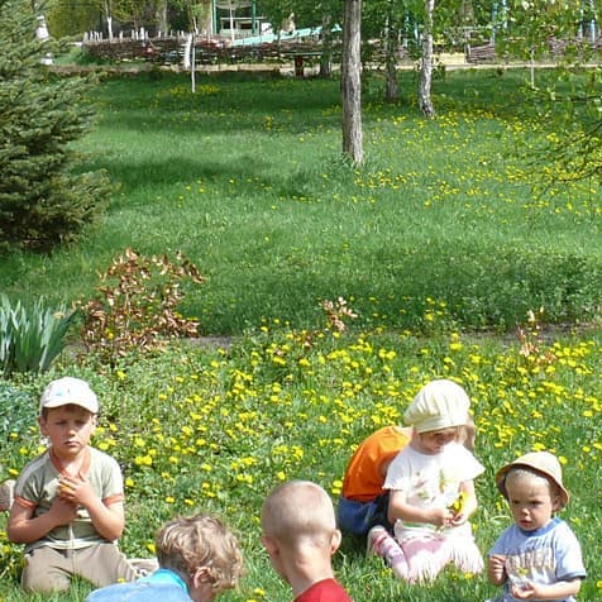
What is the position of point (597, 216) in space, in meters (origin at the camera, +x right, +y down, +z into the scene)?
(3.67, -1.05, 16.34)

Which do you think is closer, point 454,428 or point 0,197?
point 454,428

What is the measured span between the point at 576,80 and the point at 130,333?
4479 millimetres

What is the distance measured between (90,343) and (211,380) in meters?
1.17

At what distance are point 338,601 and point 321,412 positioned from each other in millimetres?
4502

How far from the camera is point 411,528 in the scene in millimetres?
5995

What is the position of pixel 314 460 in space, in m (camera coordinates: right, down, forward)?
(0.08, 0.89, 7.51)

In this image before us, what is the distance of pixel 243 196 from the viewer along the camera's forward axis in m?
17.9

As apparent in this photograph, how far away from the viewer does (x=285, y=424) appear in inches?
323

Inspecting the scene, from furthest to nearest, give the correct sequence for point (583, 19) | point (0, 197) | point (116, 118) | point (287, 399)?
point (116, 118), point (0, 197), point (583, 19), point (287, 399)

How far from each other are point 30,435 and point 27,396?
10.0 inches

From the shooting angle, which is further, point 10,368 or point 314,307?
point 314,307

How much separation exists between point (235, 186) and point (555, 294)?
27.3ft

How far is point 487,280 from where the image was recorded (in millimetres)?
12053

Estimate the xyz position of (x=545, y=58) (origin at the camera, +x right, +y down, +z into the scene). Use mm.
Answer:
(2095, -2081, 11344)

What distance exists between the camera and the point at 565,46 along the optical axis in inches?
439

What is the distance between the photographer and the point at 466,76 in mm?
39279

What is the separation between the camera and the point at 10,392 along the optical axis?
320 inches

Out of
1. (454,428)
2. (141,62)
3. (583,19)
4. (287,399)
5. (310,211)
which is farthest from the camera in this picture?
(141,62)

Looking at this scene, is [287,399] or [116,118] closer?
[287,399]

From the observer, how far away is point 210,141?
960 inches

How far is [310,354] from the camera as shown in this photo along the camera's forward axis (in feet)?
31.8

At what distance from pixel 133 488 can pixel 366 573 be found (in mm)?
1823
